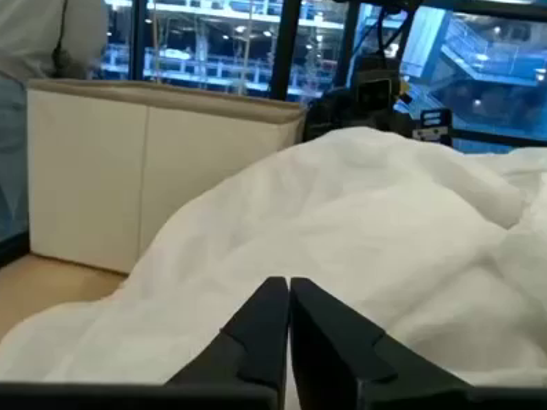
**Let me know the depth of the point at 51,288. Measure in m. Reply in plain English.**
The camera sees the point at 51,288 at a depth of 0.46 meters.

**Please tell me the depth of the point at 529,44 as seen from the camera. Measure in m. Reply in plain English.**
In this image, the depth of the point at 529,44 is roughly 3.34 meters.

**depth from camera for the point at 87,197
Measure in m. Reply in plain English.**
The distance between the lens and the point at 87,197 is 0.49 meters.

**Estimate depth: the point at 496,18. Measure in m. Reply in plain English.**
The z-distance from the camera to the point at 496,18 is 3.35 meters.

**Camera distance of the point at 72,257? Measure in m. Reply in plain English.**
The point at 72,257 sits 0.51 meters from the camera.

